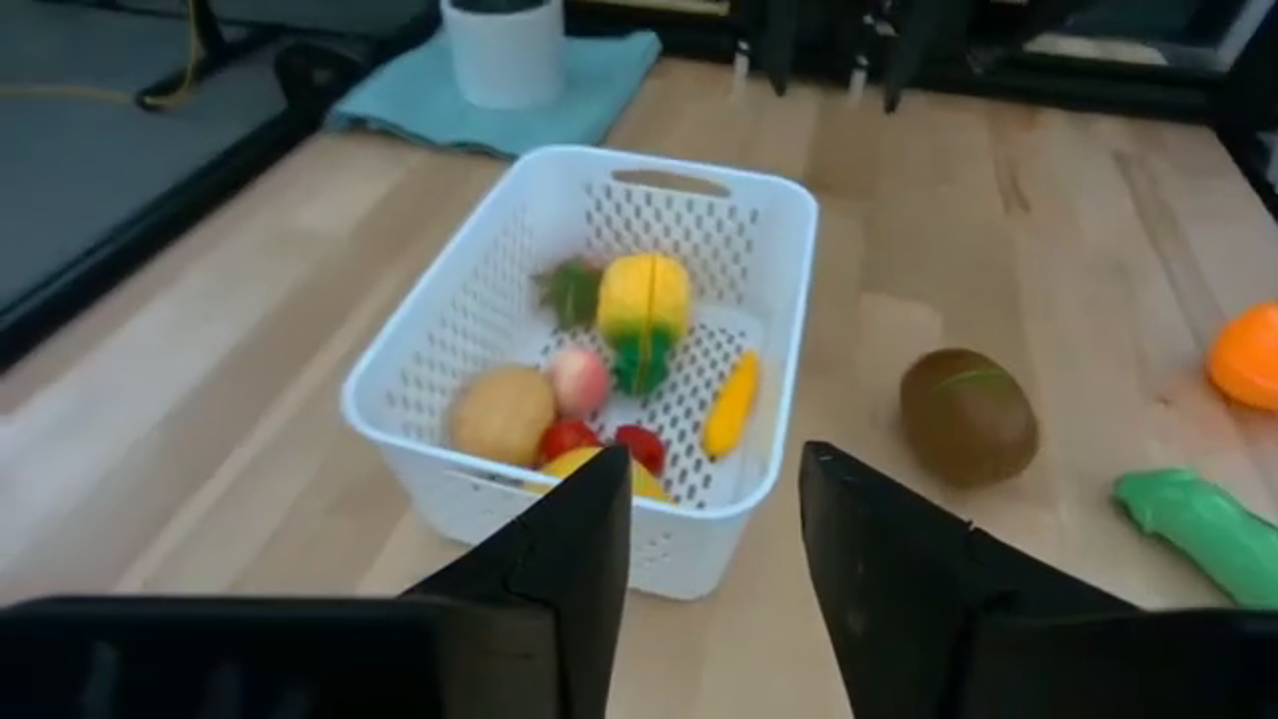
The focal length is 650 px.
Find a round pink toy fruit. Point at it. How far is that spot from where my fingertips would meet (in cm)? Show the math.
Where the fingertips would meet: pixel (705, 479), depth ≈ 11.0 cm
Round pink toy fruit: pixel (580, 370), depth ≈ 29.5 cm
Ahead = object depth - fingertip depth = 29.5 - 11.0 = 18.5 cm
Right of the fingertips ≈ -4.0 cm
Down from the fingertips ≈ -1.7 cm
Distance = √(ahead² + right² + down²) = √(18.5² + (-4.0)² + (-1.7)²) = 19.0 cm
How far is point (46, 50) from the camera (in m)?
2.482
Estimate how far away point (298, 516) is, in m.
0.275
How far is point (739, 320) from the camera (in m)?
0.361
